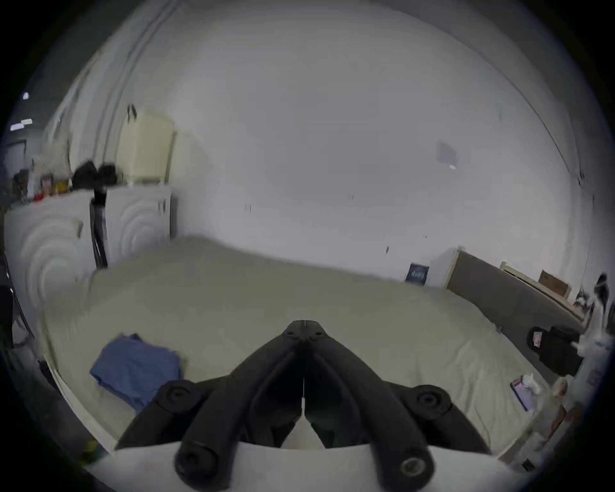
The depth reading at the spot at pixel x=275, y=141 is one thousand twenty-nine millimetres.
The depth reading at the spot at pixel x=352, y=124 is nine hundred seventy-three millimetres.
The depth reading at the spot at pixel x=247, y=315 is five hundred forty-two millimetres.
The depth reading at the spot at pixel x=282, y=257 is one thousand two hundred four millimetres.
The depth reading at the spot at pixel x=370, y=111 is nine hundred thirty-seven millimetres.
